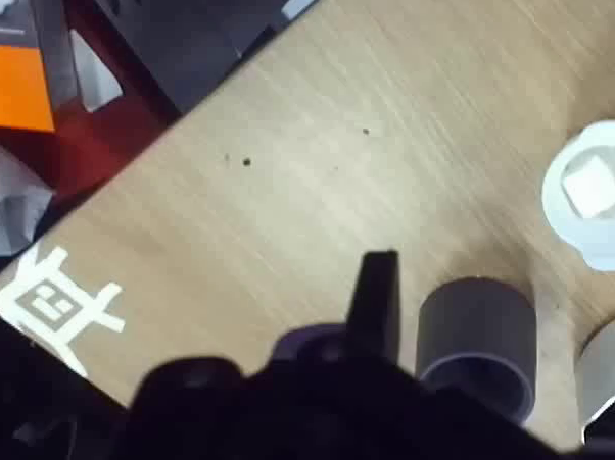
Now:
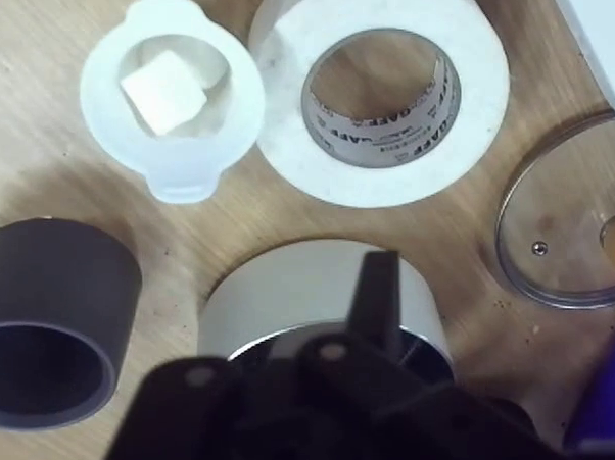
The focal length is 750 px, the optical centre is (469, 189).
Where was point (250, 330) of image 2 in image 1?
out of view
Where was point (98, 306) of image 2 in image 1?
[520, 345]
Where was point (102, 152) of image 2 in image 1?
[531, 230]
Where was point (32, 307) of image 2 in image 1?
[481, 342]
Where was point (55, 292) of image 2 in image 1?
[494, 332]
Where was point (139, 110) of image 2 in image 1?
[572, 201]
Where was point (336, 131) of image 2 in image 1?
out of view
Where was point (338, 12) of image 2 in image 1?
out of view
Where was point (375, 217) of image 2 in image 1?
out of view
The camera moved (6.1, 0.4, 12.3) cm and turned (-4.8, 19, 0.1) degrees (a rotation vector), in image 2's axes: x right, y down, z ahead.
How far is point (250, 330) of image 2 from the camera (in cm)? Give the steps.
Same point in image 1: out of view, so can't triangulate
Depth by eye ≈ 42.5 cm
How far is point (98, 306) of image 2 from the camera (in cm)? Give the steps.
Same point in image 1: (520, 345)
Lens distortion: small
Without the rotation = (520, 345) rotated by (4.8, -19, -0.1) degrees = (268, 284)
Parallax in x = 268 - 98 = 170 px
Pixels from centre = 268 - 469 = -201 px
Depth = (focal length · move right - pixels from centre · move ahead) / parallax = (750 · 6.1 - (-201) · 12.3) / 170 = (4575 - (-2472.3)) / 170 = 7047.3 / 170 = 41.5 cm
